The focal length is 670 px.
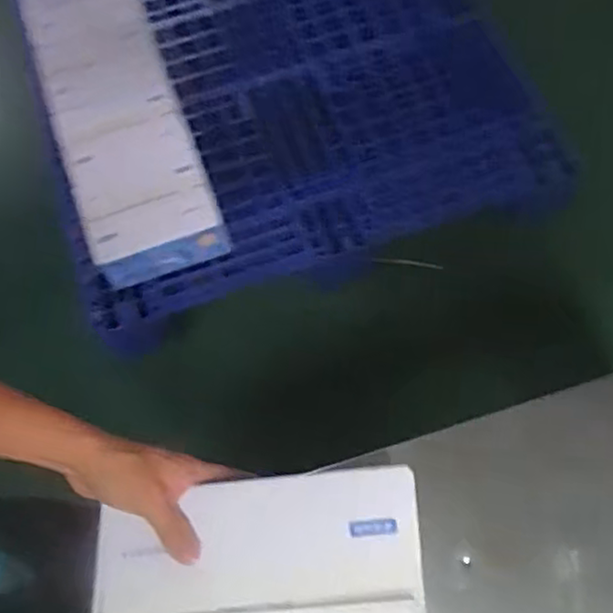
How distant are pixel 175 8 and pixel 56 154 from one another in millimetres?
513

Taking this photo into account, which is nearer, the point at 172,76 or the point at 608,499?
the point at 608,499

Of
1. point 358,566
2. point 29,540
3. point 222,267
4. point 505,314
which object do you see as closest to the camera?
point 358,566

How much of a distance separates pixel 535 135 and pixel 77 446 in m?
1.299

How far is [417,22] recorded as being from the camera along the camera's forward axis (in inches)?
62.08

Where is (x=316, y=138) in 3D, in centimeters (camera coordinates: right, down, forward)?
(2.7, -36.3, 150.6)

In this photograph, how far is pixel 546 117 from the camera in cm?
150.3

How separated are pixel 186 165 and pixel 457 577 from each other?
1.004m

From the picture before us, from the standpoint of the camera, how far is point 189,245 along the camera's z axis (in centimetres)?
129.7

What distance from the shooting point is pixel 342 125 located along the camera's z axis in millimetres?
1519

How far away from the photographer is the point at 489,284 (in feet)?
4.843

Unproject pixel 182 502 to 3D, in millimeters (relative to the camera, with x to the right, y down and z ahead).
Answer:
(-96, 153, 518)

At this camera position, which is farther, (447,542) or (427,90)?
(427,90)

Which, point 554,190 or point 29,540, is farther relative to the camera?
point 554,190

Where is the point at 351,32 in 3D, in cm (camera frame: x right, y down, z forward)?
(10.7, -62.0, 159.0)

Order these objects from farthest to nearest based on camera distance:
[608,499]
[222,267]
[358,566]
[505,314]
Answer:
1. [505,314]
2. [222,267]
3. [608,499]
4. [358,566]

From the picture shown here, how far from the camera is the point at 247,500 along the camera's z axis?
1.705 ft

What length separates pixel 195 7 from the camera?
5.358 ft

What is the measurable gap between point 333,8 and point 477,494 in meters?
1.323

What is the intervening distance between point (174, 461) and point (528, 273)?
110.8cm

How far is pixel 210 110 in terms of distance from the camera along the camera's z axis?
59.16 inches

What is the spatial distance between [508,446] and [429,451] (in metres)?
0.073

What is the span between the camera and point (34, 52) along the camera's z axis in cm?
140.7
